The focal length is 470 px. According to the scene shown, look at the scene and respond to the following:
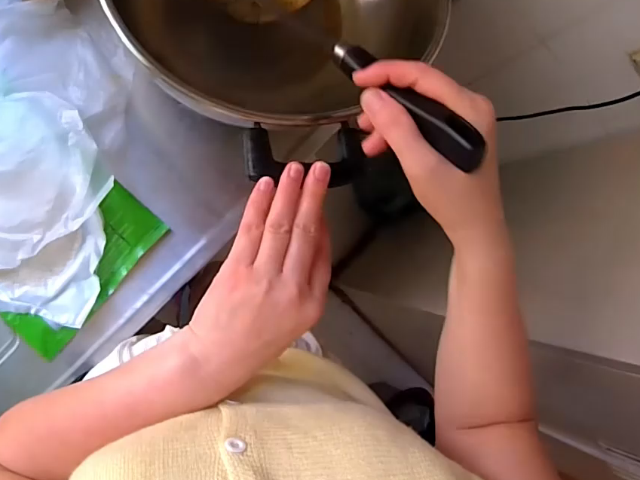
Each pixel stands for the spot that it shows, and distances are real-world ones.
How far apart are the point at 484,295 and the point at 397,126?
0.437 feet

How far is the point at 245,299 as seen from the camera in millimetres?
298

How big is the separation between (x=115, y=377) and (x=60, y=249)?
0.845ft

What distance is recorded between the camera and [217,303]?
30.6cm

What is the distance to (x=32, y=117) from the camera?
0.44 metres

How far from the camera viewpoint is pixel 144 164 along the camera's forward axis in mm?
524

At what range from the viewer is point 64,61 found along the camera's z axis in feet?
1.56

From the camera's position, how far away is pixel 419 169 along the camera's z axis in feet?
0.89

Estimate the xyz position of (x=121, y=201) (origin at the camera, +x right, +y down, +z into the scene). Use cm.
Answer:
(-22.9, -4.1, 50.1)

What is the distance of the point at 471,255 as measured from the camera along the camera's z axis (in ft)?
0.99

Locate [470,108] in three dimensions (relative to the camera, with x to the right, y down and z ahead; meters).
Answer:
(0.091, -0.074, 0.258)

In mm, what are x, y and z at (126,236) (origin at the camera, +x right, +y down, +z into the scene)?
(-224, -1, 509)

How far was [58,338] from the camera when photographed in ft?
1.58

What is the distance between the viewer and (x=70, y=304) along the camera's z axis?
0.48 metres
